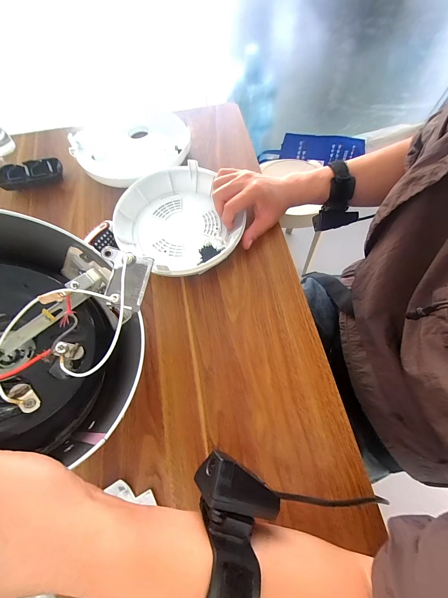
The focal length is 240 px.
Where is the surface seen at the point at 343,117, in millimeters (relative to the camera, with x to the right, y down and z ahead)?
(642, -975, 1297)

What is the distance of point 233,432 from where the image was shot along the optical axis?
0.954ft

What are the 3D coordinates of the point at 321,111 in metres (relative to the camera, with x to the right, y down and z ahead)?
(0.505, -0.975, 1.256)

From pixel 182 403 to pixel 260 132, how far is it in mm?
1484

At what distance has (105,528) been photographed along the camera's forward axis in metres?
0.13

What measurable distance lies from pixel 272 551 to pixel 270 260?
0.32 metres

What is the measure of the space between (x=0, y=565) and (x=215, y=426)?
0.21m

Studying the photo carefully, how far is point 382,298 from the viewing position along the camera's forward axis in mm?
287

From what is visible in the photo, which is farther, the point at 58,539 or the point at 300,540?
the point at 300,540

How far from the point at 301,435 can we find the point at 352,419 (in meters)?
0.15

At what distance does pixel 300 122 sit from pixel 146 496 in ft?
5.33

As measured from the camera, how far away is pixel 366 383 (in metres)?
0.35

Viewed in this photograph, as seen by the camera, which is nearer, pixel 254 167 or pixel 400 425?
pixel 400 425

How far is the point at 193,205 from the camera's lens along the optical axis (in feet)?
1.40

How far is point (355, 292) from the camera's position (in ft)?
1.15

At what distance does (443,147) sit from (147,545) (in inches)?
14.57

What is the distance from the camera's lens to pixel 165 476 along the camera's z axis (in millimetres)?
277

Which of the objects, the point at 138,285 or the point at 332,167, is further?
the point at 332,167

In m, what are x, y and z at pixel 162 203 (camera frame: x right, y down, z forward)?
(-0.109, -0.170, 0.431)

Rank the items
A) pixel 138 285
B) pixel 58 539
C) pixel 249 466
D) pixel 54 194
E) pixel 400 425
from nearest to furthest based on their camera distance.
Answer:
pixel 58 539 < pixel 138 285 < pixel 249 466 < pixel 400 425 < pixel 54 194

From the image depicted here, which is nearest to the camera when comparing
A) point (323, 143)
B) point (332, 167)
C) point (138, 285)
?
point (138, 285)

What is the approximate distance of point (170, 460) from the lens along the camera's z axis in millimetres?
282

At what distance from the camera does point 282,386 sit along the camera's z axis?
0.31 meters
